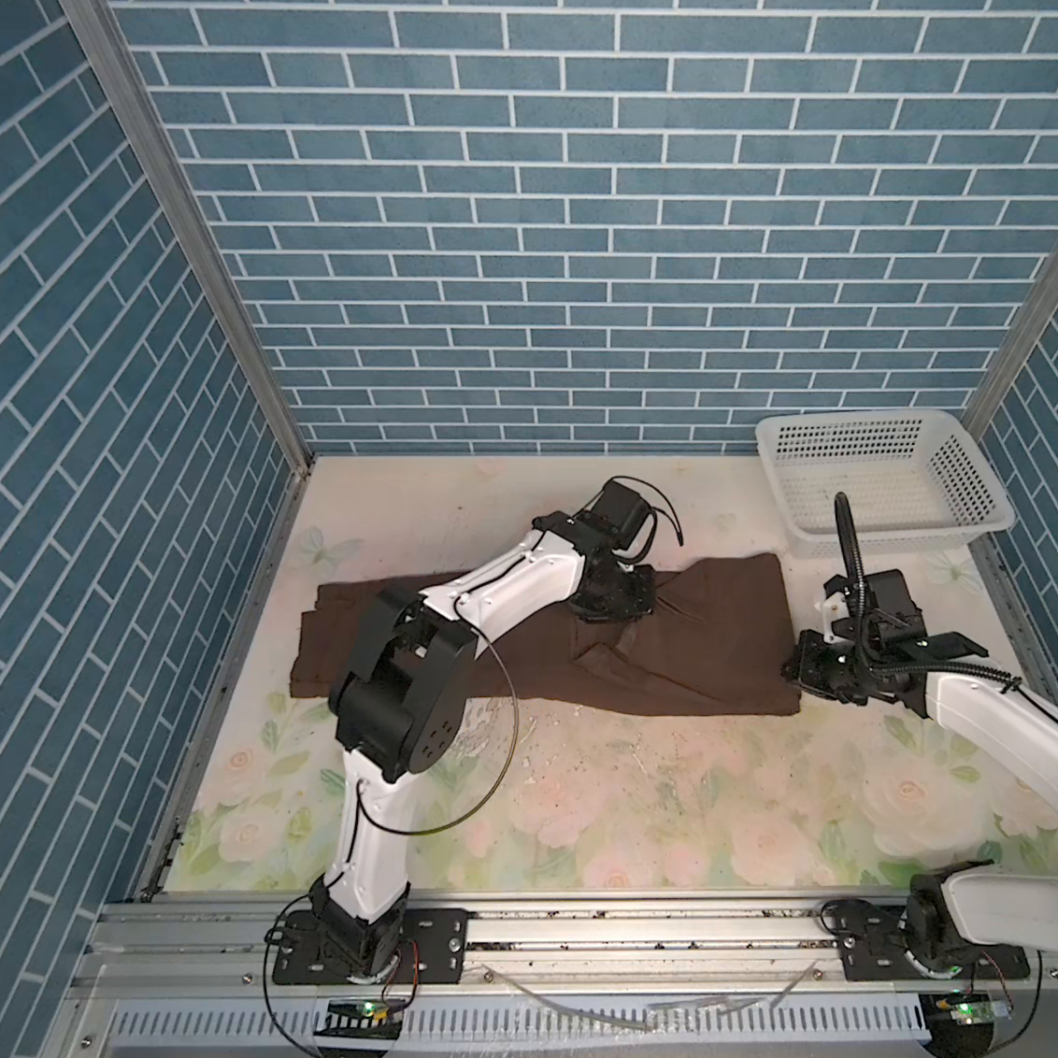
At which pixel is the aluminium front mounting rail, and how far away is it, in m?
(212, 947), 0.766 m
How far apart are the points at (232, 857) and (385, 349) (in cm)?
73.3
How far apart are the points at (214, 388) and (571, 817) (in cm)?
78.2
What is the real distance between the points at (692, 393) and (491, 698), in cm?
59.8
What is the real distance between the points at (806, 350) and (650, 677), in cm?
57.5
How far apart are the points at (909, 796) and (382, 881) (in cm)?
63.5
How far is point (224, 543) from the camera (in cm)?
103.5
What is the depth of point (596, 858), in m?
0.81
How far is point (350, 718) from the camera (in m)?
0.55
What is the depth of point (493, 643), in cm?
60.4
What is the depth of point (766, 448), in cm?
112.1
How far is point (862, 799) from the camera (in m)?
0.86
